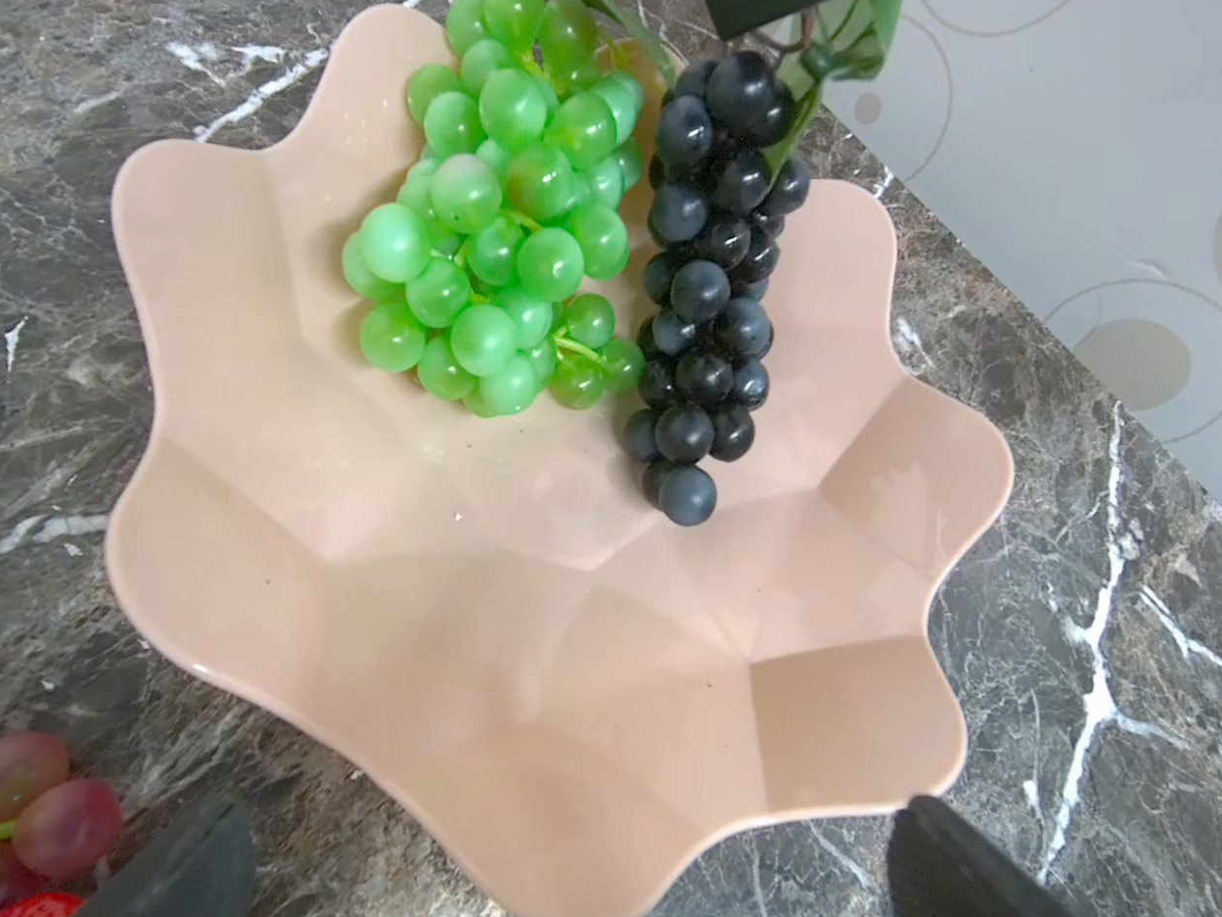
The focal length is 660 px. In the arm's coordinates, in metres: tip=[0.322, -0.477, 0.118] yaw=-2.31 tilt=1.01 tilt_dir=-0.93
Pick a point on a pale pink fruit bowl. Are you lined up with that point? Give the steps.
Pale pink fruit bowl: at (265, 590)
Where the gripper would land if lowered vertically: (504, 848)
Gap right in the picture ≈ -0.052 m
Gap up in the picture ≈ 0.047 m
Picture right, in the arm's axes = (cos(yaw), sin(yaw)) = (cos(-2.31), sin(-2.31)) = (-0.674, -0.739)
Picture up, in the arm's axes = (-sin(yaw), cos(yaw)) = (0.739, -0.674)
Move = gap right · picture right + gap up · picture up = -0.052 · (-0.674, -0.739) + 0.047 · (0.739, -0.674) = (0.070, 0.007) m
Target = tip + move = (0.322, -0.477) + (0.070, 0.007) = (0.392, -0.470) m
Length of the move = √(0.070² + 0.007²) = 0.070 m
Lined up (within 0.02 m)? 0.070 ≥ 0.02, so no
